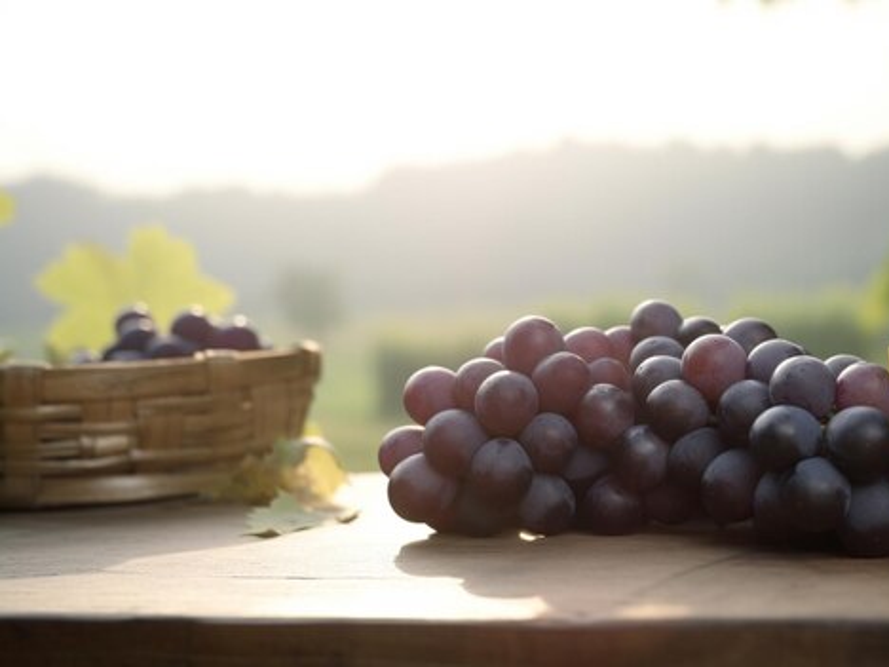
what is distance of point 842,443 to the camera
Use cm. It's roughly 54.8 centimetres from the lens.
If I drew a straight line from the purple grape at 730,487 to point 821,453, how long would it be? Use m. About 0.031 metres.
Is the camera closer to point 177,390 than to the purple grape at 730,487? no
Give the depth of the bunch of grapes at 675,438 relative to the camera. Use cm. Maybe 59.5 centimetres.
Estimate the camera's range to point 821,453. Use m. Somewhere near 0.558 metres.
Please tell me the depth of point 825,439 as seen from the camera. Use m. Point 825,439 sits about 0.557 metres away.
